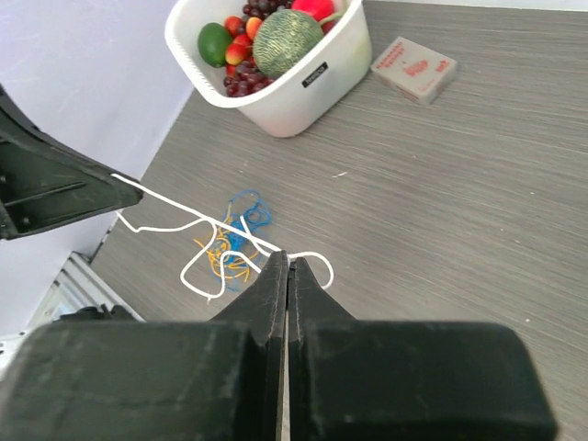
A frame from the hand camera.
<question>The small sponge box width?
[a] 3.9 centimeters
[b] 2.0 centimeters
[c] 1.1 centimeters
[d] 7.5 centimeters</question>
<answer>d</answer>
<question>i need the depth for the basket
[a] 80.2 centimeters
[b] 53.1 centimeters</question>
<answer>b</answer>
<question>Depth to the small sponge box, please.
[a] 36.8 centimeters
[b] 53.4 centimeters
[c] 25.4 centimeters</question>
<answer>b</answer>
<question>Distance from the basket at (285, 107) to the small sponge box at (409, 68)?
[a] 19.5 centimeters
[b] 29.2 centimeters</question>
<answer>a</answer>
